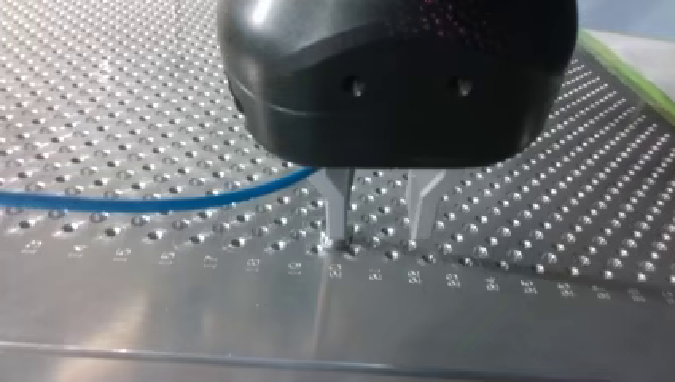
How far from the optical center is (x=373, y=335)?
0.682 ft

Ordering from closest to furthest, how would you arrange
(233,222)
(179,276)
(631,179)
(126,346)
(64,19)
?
(126,346)
(179,276)
(233,222)
(631,179)
(64,19)

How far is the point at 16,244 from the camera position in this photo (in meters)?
0.22

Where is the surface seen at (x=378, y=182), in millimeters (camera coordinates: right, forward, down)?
(22, 308, -15)

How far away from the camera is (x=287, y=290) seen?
22.1 centimetres

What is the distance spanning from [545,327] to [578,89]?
1.222 ft

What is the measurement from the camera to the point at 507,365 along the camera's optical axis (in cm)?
20.5

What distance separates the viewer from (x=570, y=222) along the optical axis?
303mm

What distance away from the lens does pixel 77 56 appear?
40.1 cm

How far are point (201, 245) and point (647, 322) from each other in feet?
0.73

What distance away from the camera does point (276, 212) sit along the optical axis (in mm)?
268

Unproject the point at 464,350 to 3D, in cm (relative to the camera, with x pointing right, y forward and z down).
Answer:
(5.2, 20.8, 6.2)

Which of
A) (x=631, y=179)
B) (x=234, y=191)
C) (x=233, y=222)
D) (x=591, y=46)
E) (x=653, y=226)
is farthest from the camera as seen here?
(x=591, y=46)

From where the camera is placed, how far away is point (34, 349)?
179 mm

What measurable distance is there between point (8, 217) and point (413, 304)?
199mm

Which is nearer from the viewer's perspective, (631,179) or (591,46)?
(631,179)

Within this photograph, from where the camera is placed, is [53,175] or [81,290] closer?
[81,290]

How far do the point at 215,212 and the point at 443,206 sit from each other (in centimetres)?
13.6

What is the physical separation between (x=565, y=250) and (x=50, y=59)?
0.40m

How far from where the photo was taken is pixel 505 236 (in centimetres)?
28.1

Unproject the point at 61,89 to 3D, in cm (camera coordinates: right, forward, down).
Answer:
(-20.2, 34.8, -8.3)

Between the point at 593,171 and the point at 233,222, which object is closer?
the point at 233,222

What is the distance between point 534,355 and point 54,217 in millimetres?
236
